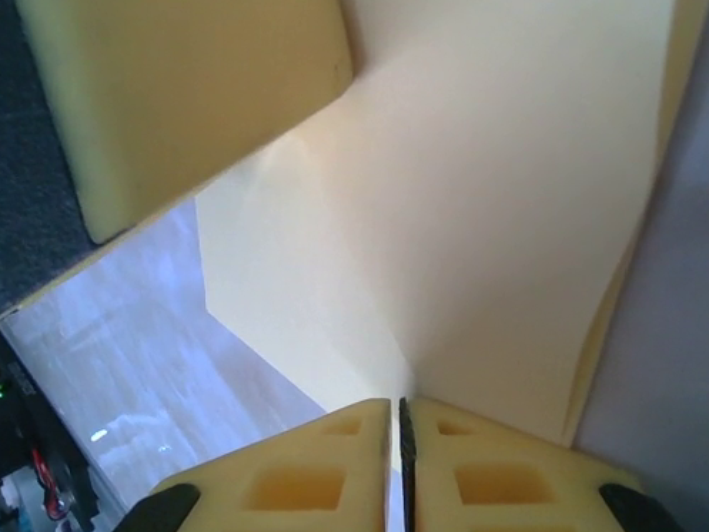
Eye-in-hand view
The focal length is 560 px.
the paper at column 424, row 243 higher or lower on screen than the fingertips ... higher
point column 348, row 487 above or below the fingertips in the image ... below
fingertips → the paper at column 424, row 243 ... 3 centimetres
